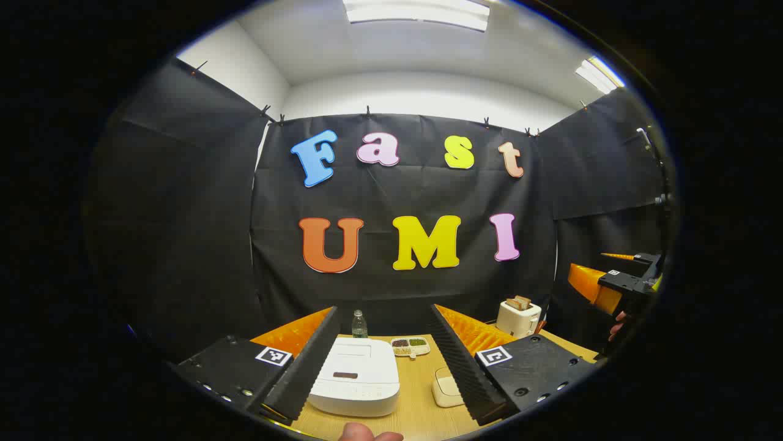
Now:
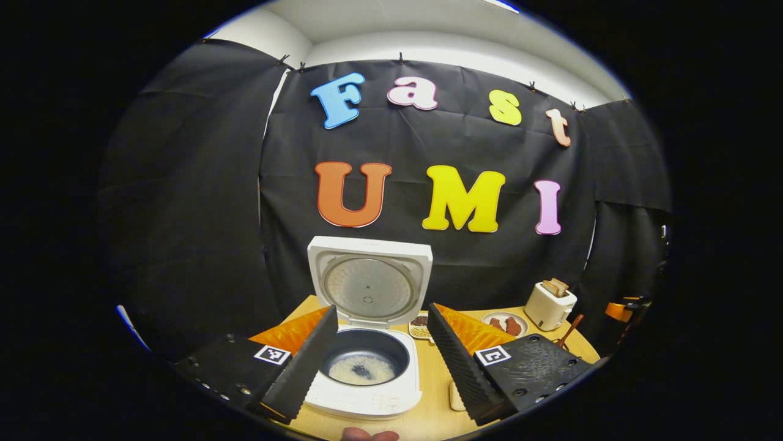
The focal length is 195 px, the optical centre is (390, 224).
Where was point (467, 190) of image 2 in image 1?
[428, 234]
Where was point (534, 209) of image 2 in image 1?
[492, 240]
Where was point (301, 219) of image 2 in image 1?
[290, 267]
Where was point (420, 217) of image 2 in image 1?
[390, 261]
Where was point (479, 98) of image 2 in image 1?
[435, 147]
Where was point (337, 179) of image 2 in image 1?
[319, 233]
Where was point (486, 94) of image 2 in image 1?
[441, 142]
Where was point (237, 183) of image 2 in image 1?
[232, 234]
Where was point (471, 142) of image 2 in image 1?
[429, 191]
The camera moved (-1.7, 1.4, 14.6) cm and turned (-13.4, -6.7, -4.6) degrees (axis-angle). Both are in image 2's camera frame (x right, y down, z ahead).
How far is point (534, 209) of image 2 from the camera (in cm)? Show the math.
Same point in image 1: (492, 240)
Lens distortion: too large to triangulate
Depth ≈ 68.2 cm
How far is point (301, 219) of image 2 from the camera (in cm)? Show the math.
Same point in image 1: (290, 267)
Lens distortion: too large to triangulate
Depth ≈ 73.7 cm
